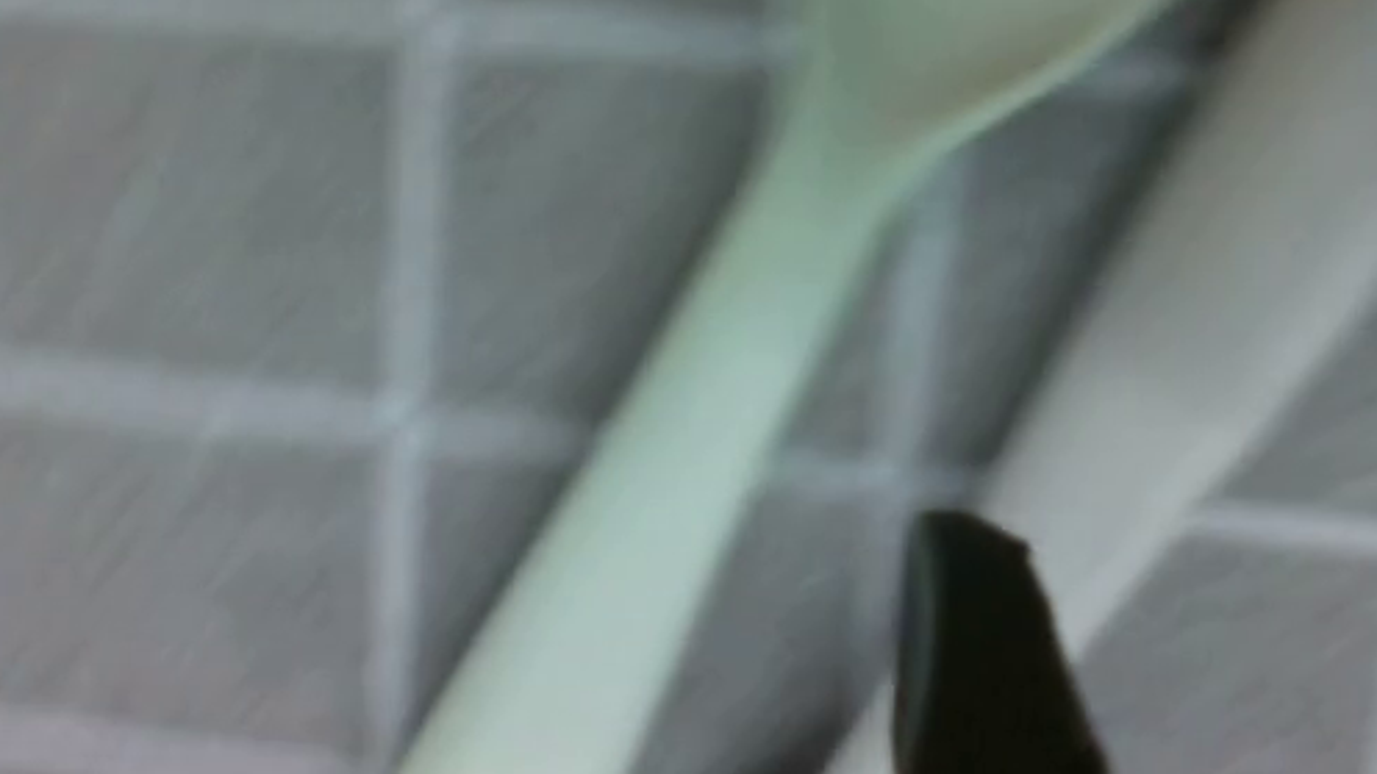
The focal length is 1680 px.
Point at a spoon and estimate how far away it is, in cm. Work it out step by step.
Pixel: (1339, 131)
Edge pixels: (1176, 158), (1371, 299)
Apparent span = √((1371 − 1176)² + (299 − 158)²) = 241 px
Actual span ≈ 2.2 cm
Distance = focal length × actual span ÷ apparent span = 1680 × 2.2 ÷ 241 = 15.3 cm
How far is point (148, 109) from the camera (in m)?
0.178
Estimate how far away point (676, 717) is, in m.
0.179
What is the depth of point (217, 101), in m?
0.176
